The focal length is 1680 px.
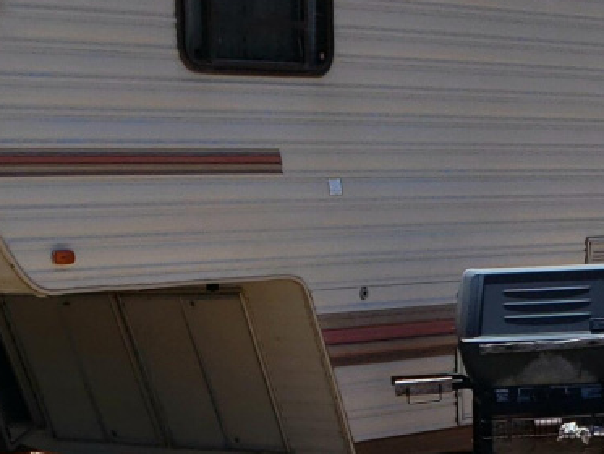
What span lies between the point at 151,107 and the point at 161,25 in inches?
14.9

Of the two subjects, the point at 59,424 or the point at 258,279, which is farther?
the point at 59,424

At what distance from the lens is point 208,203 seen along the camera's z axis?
7.80 meters

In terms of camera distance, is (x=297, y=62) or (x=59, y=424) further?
(x=59, y=424)

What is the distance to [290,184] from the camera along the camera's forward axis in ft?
26.8

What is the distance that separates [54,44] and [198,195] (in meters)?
1.06

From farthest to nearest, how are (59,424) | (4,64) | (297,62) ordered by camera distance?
(59,424)
(297,62)
(4,64)

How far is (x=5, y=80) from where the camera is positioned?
6.94 metres

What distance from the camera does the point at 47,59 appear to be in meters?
7.11

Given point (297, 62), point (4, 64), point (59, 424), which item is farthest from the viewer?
point (59, 424)

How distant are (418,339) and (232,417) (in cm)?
106

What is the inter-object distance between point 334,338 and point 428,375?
77 centimetres

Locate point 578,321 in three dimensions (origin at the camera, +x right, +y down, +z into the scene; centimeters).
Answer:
(135, 46, 823)

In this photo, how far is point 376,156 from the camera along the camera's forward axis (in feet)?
28.1

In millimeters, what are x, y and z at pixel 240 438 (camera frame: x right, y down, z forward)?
(-326, 1118, 8915)

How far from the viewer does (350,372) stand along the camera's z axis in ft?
27.5

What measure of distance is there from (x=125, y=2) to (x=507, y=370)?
8.30 feet

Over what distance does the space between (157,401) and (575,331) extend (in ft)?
7.83

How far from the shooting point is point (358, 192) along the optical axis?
27.9 ft

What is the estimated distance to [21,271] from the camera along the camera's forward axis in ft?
23.2

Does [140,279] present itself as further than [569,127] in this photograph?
No

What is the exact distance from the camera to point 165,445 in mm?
9292

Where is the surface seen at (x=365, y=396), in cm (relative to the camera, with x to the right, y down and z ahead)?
(32, 85, 852)
